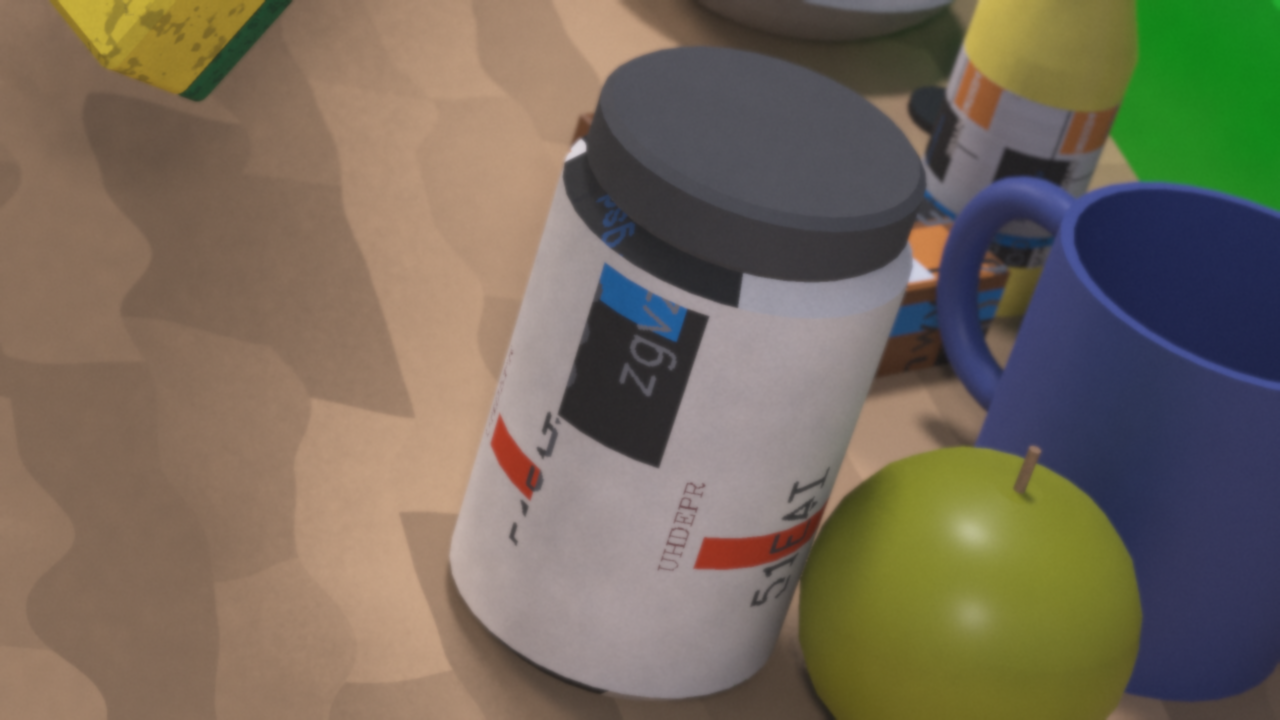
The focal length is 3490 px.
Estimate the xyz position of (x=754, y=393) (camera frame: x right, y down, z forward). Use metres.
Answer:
(0.022, 0.006, 0.675)

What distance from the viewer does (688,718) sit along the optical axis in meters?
0.723

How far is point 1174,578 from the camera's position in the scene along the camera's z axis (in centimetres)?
75.6

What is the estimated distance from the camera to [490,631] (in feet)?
2.392

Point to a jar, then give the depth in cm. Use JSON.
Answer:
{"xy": [686, 372], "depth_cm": 67.2}

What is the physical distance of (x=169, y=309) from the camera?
79.8cm

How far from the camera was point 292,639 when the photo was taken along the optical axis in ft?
2.327

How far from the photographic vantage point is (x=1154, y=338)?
2.407ft

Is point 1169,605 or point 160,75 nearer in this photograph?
point 160,75

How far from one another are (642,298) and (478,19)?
0.997 ft

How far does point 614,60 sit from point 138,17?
0.358m

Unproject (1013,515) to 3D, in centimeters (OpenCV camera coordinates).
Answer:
(7.5, 3.1, 69.9)

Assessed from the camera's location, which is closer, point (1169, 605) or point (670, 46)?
point (1169, 605)

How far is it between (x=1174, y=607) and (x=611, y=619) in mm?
134

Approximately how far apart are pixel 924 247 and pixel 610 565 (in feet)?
0.629

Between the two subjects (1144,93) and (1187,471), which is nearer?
(1187,471)

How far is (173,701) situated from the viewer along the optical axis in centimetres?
68.3

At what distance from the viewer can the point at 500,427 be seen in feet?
2.329
